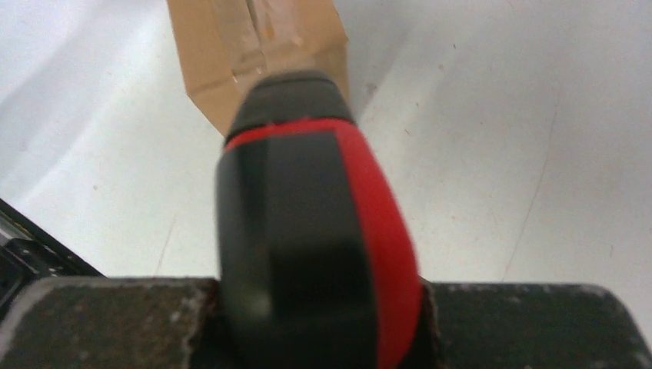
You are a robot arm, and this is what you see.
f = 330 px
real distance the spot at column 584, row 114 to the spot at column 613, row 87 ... 4.3 cm
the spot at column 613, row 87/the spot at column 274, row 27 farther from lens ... the spot at column 613, row 87
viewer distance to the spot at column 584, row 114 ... 29.7 cm
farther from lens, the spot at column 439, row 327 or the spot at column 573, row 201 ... the spot at column 573, row 201
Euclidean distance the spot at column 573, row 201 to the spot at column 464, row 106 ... 12.2 cm
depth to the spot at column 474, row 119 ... 30.1 cm
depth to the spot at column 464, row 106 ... 30.5 cm
